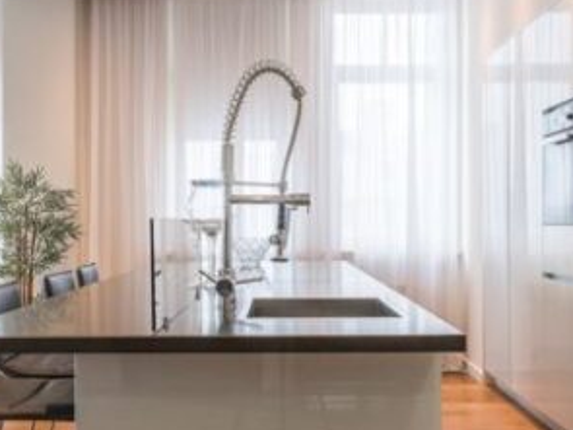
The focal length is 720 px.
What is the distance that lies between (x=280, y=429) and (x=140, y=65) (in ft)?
13.3

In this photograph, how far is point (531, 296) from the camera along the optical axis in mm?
3888

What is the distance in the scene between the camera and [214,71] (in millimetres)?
5358

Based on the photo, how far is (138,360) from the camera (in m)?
1.81

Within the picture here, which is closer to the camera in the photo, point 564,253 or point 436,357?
point 436,357

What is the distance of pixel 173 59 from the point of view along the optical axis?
5.38 metres

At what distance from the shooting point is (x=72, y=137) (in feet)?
17.3

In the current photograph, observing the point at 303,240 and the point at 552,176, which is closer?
the point at 552,176

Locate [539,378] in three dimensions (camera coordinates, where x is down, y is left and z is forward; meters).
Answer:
(0.85, -1.31, 3.78)

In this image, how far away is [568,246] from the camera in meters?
3.37

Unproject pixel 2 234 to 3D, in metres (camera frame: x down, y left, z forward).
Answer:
(0.13, 1.86, 4.74)

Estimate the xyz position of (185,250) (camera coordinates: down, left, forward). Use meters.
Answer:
(0.17, 0.50, 3.57)

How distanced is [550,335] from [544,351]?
0.41ft

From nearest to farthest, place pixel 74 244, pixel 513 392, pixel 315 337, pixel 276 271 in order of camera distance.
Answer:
pixel 315 337
pixel 276 271
pixel 513 392
pixel 74 244

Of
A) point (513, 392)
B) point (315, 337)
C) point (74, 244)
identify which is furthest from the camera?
point (74, 244)

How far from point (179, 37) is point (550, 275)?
10.5ft

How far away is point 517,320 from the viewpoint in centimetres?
412

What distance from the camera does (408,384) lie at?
180 cm

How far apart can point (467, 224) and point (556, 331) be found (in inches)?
72.3

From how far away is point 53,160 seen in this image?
5214 millimetres

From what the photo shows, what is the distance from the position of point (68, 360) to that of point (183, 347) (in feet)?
3.45

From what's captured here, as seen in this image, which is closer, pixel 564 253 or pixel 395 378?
pixel 395 378

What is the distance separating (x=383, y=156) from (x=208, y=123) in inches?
51.8
